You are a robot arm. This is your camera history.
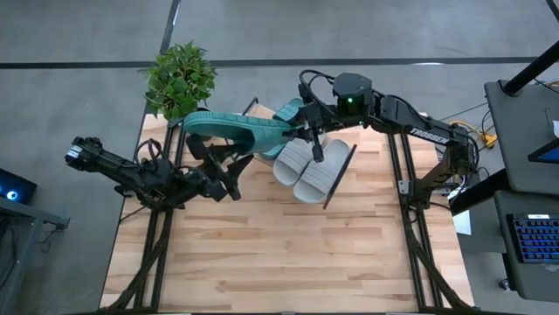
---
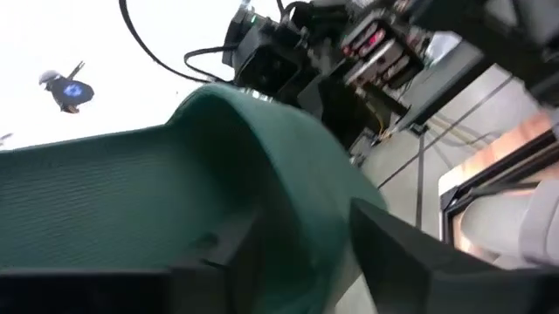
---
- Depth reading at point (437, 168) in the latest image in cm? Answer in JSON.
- {"estimate_cm": 261.7}
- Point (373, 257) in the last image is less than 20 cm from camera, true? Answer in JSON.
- {"estimate": true}
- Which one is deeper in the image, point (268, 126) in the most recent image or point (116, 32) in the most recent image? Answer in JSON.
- {"estimate": "point (116, 32) in the most recent image"}
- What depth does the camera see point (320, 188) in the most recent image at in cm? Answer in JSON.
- {"estimate_cm": 10.6}
